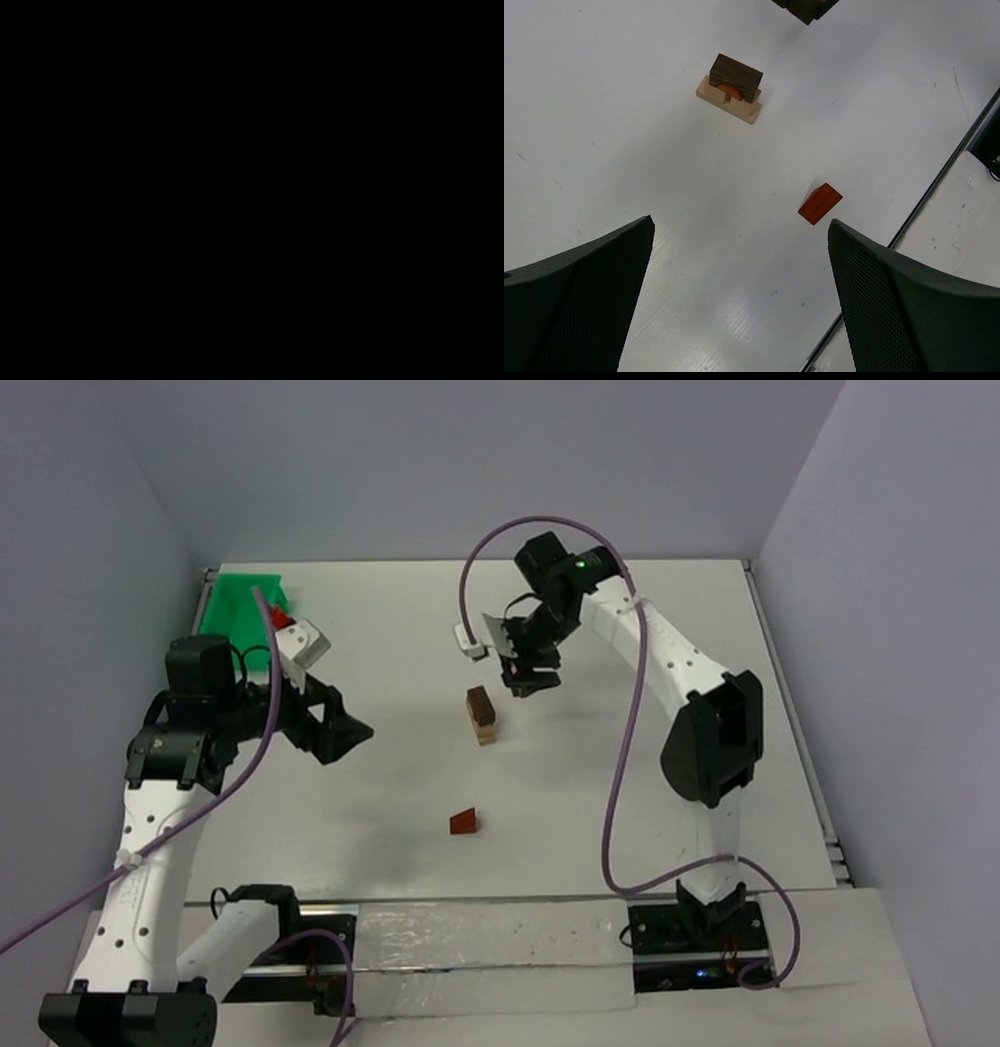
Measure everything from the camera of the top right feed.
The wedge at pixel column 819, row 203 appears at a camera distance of sixteen inches.
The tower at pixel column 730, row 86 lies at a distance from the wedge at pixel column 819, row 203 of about seven inches.
